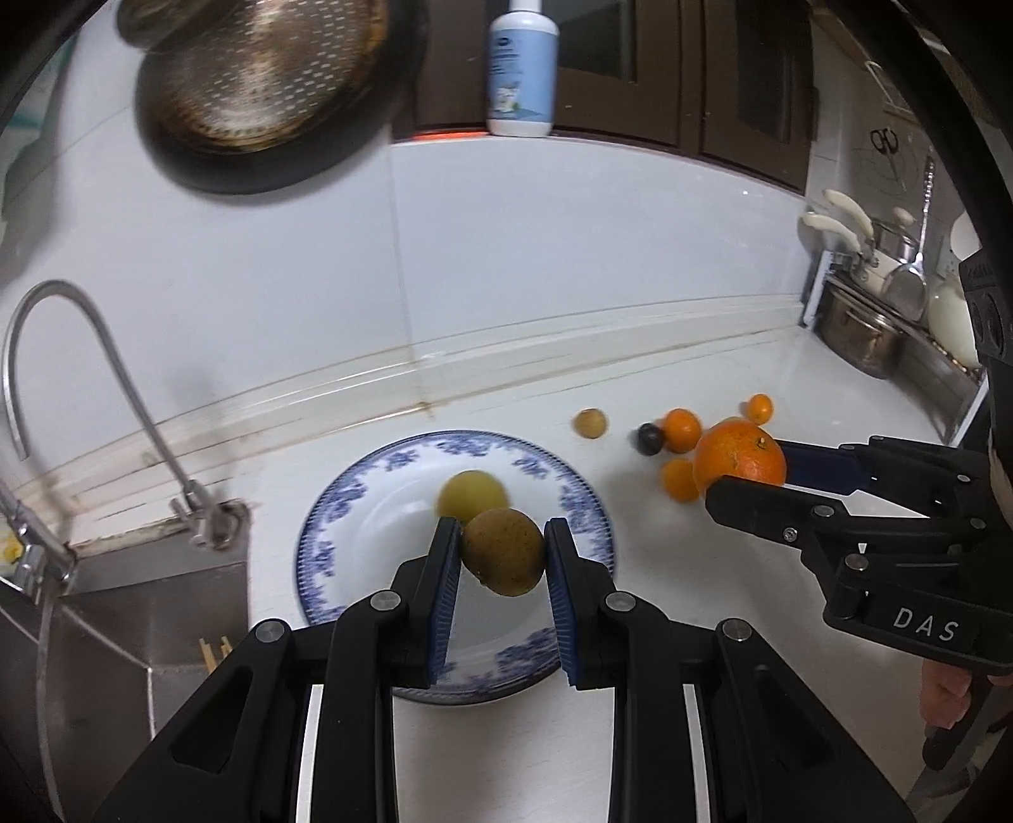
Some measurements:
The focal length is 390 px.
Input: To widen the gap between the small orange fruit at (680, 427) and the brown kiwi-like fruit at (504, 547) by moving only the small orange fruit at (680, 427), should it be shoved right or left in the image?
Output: right
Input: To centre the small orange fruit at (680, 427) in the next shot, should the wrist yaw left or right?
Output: right
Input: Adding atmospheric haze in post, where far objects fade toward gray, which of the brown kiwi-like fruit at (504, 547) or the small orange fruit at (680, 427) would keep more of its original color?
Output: the brown kiwi-like fruit
